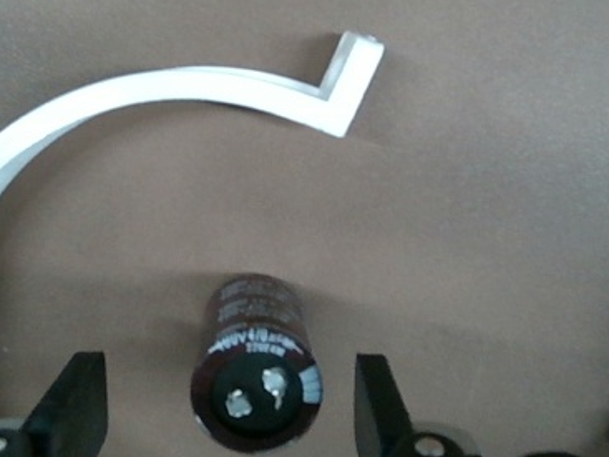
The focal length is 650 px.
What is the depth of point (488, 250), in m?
0.187
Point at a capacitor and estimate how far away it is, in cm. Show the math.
Pixel: (254, 384)
Endpoints: (199, 363), (316, 363)
Size in the image = 316 - 199 = 117 px
Real size ≈ 2.6 cm
Depth = focal length * real size / size in the image = 650 * 2.6 / 117 = 14.4 cm
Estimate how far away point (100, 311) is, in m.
0.185
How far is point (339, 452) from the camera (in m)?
0.193
